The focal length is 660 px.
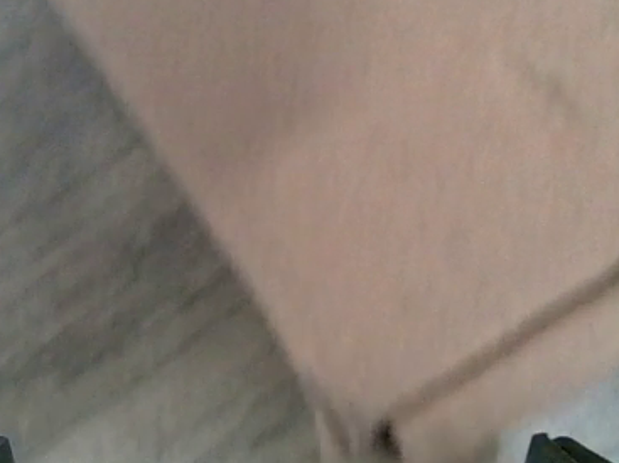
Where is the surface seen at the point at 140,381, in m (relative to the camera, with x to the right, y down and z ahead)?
(-0.029, 0.026, 0.110)

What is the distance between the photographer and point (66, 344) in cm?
11.0

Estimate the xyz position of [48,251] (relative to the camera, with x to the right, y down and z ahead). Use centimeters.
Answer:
(-4.5, 0.3, 11.0)

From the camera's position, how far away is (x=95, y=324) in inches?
4.33

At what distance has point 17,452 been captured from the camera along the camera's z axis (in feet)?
0.358

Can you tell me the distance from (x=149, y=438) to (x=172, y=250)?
3.2 cm

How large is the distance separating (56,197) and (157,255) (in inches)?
0.80

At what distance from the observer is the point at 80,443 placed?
0.110 m

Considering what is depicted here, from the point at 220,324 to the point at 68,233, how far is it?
31 millimetres

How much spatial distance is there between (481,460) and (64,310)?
0.245ft

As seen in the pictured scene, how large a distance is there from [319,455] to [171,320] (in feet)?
0.111

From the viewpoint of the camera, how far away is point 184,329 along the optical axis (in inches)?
4.35

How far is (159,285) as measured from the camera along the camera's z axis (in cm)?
11.0

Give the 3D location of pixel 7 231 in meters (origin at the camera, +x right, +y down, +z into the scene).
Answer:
(-0.052, 0.000, 0.110)

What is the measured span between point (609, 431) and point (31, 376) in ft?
0.321

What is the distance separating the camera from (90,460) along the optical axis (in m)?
0.110

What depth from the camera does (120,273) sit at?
0.362 ft

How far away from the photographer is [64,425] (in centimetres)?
11.0
